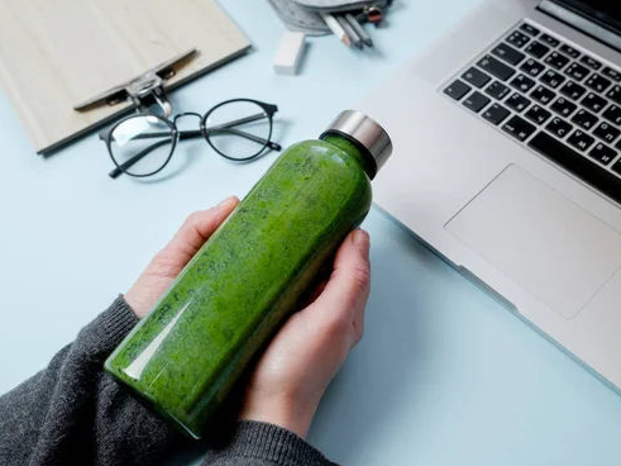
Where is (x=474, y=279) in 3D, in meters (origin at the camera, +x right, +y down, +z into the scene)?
(0.14, 0.04, 0.51)

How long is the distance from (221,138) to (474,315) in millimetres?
317

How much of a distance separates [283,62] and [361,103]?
12 centimetres

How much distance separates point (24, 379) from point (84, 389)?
0.10 metres

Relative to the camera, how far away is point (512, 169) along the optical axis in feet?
1.80

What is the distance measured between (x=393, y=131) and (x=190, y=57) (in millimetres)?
254

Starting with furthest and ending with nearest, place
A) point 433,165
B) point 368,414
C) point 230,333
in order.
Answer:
point 433,165
point 368,414
point 230,333

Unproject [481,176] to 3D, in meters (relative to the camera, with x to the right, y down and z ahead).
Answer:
(0.16, -0.05, 0.55)

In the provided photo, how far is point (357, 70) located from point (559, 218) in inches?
11.0

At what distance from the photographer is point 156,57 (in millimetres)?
666

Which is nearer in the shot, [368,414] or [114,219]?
[368,414]

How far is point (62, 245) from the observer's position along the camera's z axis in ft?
1.92

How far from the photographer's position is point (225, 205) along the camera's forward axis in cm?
50

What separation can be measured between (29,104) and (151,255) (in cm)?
23

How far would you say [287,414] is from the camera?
43 centimetres

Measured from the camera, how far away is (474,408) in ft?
1.53

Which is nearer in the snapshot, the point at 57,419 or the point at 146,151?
the point at 57,419

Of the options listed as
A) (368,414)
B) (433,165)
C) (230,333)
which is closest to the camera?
(230,333)

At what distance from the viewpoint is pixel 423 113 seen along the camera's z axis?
59 cm

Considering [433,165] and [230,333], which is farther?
[433,165]

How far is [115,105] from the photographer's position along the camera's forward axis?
25.7 inches

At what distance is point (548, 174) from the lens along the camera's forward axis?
0.54m

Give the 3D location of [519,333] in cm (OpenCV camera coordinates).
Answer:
(17, 8, 50)
